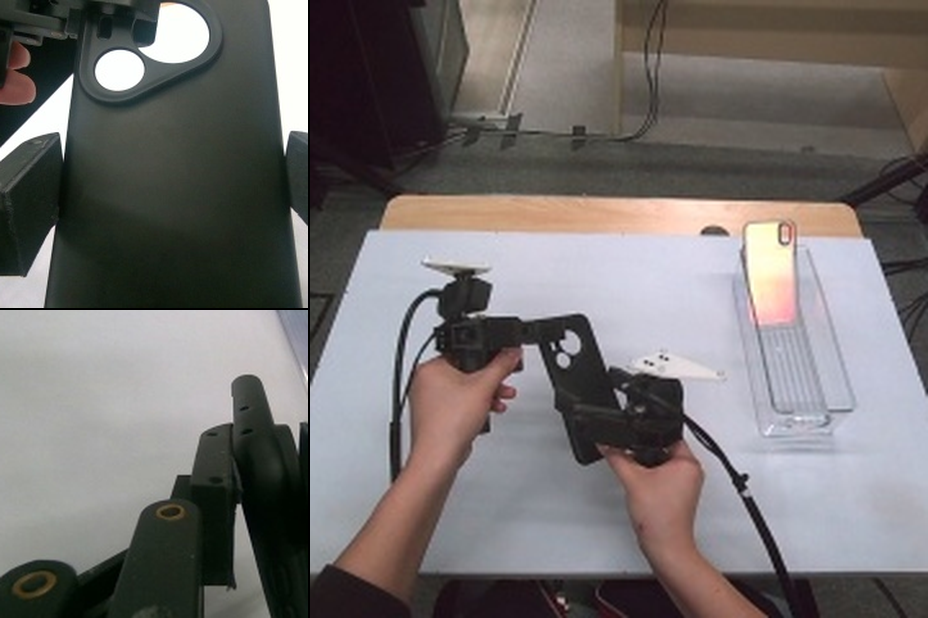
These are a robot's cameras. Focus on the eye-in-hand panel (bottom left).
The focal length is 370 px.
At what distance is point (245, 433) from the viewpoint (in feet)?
0.331

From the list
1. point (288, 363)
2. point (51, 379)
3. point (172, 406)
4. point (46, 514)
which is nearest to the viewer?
point (46, 514)

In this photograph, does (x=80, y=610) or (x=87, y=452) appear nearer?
(x=80, y=610)

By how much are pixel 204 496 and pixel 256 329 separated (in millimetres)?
294

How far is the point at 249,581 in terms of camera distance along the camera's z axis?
9.61 inches

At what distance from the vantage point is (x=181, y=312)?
0.283 meters

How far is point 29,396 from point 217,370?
0.467ft

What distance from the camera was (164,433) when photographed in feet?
0.798

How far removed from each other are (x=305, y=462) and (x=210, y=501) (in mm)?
33

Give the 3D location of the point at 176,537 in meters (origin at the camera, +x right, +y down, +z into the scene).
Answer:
(0.004, 0.013, 0.065)

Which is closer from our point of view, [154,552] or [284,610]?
[154,552]

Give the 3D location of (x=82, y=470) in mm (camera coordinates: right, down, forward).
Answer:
(-37, 3, 209)

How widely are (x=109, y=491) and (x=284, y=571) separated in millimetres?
136

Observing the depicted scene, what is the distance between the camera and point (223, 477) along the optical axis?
0.080 meters

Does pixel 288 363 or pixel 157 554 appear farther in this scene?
pixel 288 363

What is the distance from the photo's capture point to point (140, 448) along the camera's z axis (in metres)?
0.231

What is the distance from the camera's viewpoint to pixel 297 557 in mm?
90

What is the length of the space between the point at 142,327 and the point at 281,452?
0.635 ft

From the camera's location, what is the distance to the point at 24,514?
190 millimetres

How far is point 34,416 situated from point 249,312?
22.6 cm

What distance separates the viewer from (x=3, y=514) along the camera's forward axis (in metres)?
0.186

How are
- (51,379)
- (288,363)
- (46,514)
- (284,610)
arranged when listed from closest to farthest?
(284,610)
(46,514)
(51,379)
(288,363)

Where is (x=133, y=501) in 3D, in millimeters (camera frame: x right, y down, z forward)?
(-11, 21, 219)
